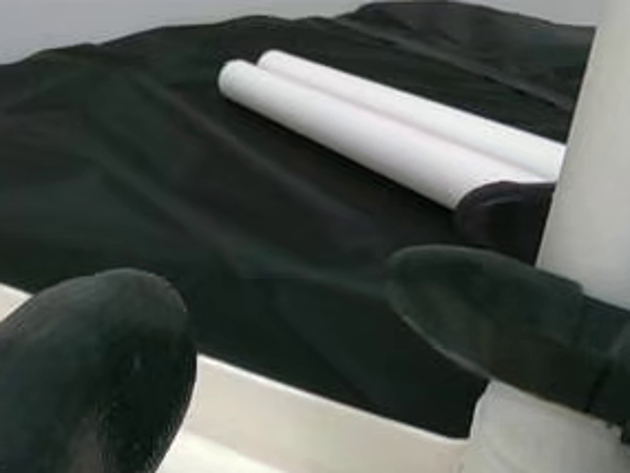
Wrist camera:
### how far away is the spot at column 268, row 445 from the spot at column 396, row 449
I need it in cm. Answer in JSON.
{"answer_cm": 3.8}

### In terms of depth, which comes first from the camera: the spot at column 261, row 76 or the spot at column 491, row 230? Answer in JSON.
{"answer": "spot at column 491, row 230"}

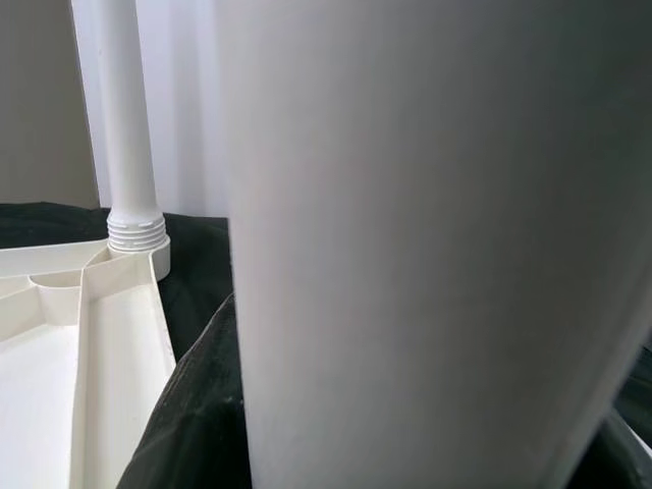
### how far away is the spot at column 493, row 55 from the spot at column 303, row 37
I need it in cm. Answer in JSON.
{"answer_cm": 2.0}

### In terms of depth, which comes first from the camera: the spot at column 136, row 106 or the spot at column 493, row 55? Answer in JSON.
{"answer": "spot at column 493, row 55"}

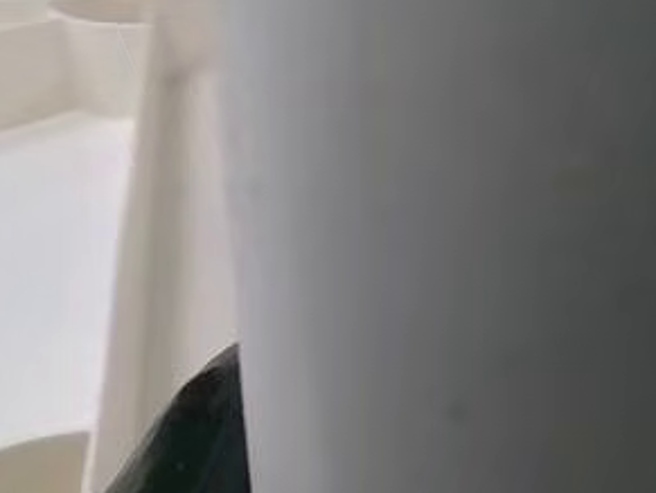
### how far away is the spot at column 204, row 467 from the spot at column 440, row 70
I need it in cm. Answer in JSON.
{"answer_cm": 3.5}

### In terms of depth, which comes first from the camera: the spot at column 204, row 467 or the spot at column 627, row 59? Answer in JSON.
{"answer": "spot at column 627, row 59"}

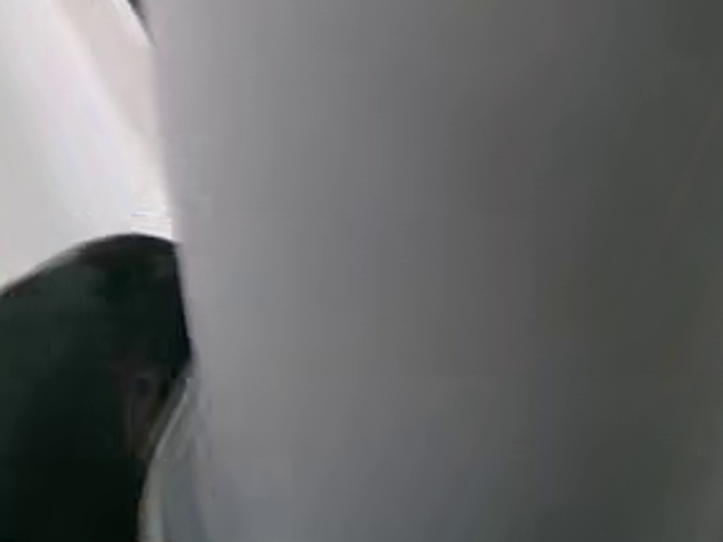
### how far away is the spot at column 210, row 528 from the spot at column 200, row 472
I need it in cm. Answer in JSON.
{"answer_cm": 0.4}

